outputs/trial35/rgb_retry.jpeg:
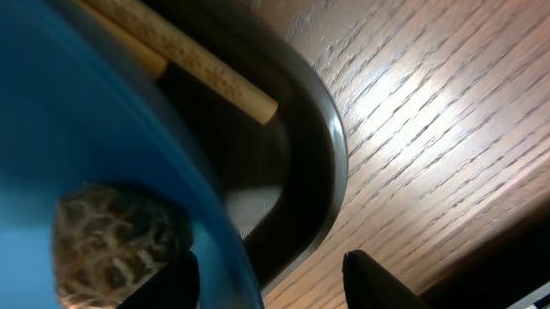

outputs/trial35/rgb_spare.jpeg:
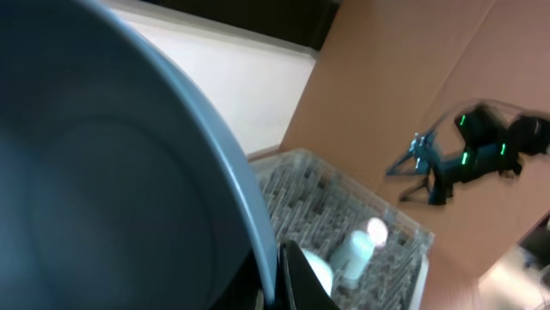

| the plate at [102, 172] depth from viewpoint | 13 cm |
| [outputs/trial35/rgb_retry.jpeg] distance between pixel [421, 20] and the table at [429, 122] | 3 cm |
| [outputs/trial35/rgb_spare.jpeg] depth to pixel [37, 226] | 14 cm |
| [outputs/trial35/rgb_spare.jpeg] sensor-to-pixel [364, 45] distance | 91 cm |
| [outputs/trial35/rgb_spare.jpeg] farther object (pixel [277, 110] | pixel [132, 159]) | pixel [277, 110] |
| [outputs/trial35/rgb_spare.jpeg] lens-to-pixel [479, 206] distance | 85 cm |
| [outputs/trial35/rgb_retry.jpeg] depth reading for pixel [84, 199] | 8 cm |
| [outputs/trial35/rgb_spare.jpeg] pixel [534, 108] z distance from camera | 73 cm |
